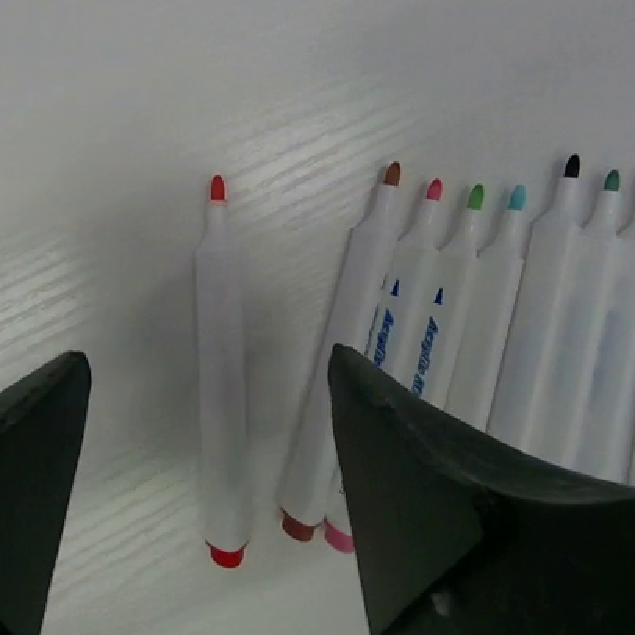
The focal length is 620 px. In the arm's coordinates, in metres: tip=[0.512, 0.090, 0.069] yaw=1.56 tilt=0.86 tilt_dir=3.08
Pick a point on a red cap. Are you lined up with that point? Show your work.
Red cap: at (229, 560)
Going straight down, the gripper lands at: (205, 348)
Offset right in the picture ≈ 0.006 m
Offset up in the picture ≈ -0.065 m
Picture right, in the arm's axes = (cos(yaw), sin(yaw)) = (cos(1.56), sin(1.56)) = (0.011, 1.000)
Picture up, in the arm's axes = (-sin(yaw), cos(yaw)) = (-1.000, 0.011)
Move = offset right × picture right + offset up × picture up = 0.006 × (0.011, 1.000) + (-0.065) × (-1.000, 0.011) = (0.065, 0.005) m
Goal = tip + move = (0.512, 0.090) + (0.065, 0.005) = (0.577, 0.095) m
Distance to move = √(0.065² + 0.005²) = 0.065 m
Lined up (within 0.02 m)? 0.065 ≥ 0.02, so no
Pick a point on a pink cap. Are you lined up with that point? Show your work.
Pink cap: at (337, 534)
Going straight down, the gripper lands at: (205, 348)
Offset right in the picture ≈ 0.039 m
Offset up in the picture ≈ -0.057 m
Picture right, in the arm's axes = (cos(yaw), sin(yaw)) = (cos(1.56), sin(1.56)) = (0.011, 1.000)
Picture up, in the arm's axes = (-sin(yaw), cos(yaw)) = (-1.000, 0.011)
Move = offset right × picture right + offset up × picture up = 0.039 × (0.011, 1.000) + (-0.057) × (-1.000, 0.011) = (0.057, 0.038) m
Goal = tip + move = (0.512, 0.090) + (0.057, 0.038) = (0.569, 0.128) m
Distance to move = √(0.057² + 0.038²) = 0.069 m
Lined up (within 0.02 m)? 0.069 ≥ 0.02, so no
